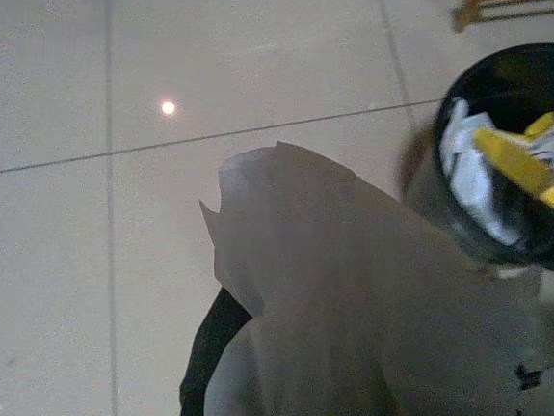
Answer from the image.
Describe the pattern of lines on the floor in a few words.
a grid of tile joints
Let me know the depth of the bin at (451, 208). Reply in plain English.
Close to 40.2 cm.
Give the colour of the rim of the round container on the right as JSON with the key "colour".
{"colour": "black"}
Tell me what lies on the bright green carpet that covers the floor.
The floor isn't covered in green carpet; it is made of pale tiles.
